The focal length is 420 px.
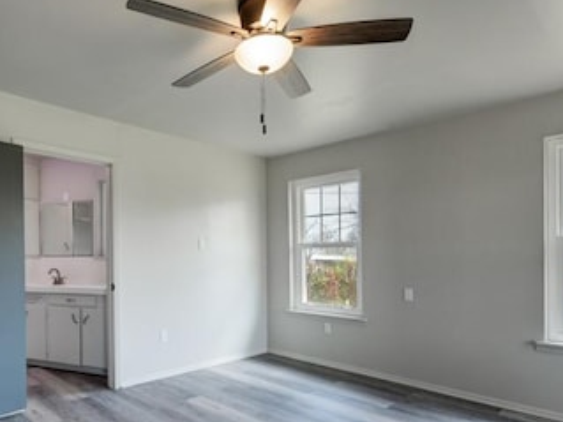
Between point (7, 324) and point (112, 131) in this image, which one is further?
point (112, 131)

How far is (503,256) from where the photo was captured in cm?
370

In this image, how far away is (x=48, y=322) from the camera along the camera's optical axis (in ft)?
13.2

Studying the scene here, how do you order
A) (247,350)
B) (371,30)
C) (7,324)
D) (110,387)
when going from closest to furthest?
(371,30) < (7,324) < (110,387) < (247,350)

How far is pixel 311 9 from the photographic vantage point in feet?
7.46

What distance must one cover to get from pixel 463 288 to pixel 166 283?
2657 millimetres

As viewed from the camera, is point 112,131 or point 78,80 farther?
point 112,131

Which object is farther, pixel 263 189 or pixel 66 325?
pixel 263 189

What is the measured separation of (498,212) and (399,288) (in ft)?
3.39

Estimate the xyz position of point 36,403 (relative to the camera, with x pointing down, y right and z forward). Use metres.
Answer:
(1.58, -2.02, 3.02)

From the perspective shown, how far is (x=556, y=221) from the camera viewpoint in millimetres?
3568

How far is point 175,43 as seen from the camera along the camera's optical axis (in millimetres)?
2445

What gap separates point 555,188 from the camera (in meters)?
3.60

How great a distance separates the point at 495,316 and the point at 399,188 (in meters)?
1.38

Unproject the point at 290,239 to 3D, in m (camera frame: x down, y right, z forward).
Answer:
(0.37, 0.05, 5.03)

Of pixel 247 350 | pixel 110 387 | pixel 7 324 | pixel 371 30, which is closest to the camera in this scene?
pixel 371 30

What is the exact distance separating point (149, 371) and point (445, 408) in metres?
2.55

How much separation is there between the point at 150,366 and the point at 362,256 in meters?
2.37

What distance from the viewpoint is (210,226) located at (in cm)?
452

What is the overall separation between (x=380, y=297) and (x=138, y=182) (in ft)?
8.50

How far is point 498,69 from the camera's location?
10.3 feet

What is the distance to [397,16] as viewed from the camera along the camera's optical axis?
7.99ft

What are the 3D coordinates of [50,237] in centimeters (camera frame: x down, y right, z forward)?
(33, -281, 471)
